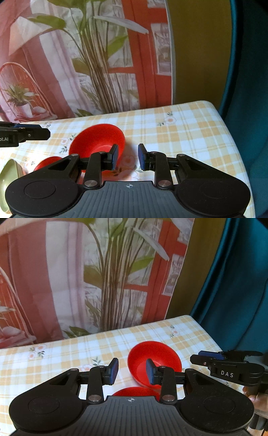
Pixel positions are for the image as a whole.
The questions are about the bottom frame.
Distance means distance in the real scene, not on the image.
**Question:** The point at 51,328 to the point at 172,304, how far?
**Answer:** 47 centimeters.

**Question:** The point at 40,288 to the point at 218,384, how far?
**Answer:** 40 centimeters.

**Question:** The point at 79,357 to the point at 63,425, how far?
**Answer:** 28 centimeters.

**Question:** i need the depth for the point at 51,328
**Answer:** 37 centimeters.

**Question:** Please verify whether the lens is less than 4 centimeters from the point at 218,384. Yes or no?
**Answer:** No.

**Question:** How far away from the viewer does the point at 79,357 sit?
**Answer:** 30 centimeters.

